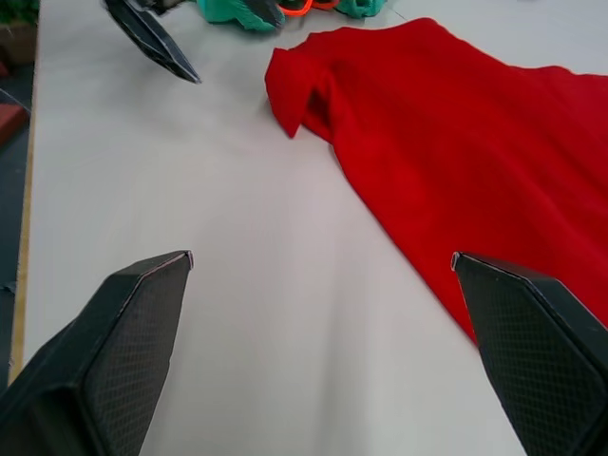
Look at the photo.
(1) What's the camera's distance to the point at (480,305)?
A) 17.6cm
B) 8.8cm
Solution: B)
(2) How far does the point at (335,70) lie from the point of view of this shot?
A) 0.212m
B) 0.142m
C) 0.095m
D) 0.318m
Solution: D)
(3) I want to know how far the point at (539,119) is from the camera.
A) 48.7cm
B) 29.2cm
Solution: B)
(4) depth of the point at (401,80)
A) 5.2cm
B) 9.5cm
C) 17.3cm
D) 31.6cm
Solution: D)
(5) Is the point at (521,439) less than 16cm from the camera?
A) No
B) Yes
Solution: B)
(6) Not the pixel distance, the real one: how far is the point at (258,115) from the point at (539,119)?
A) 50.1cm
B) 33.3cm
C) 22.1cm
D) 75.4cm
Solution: C)
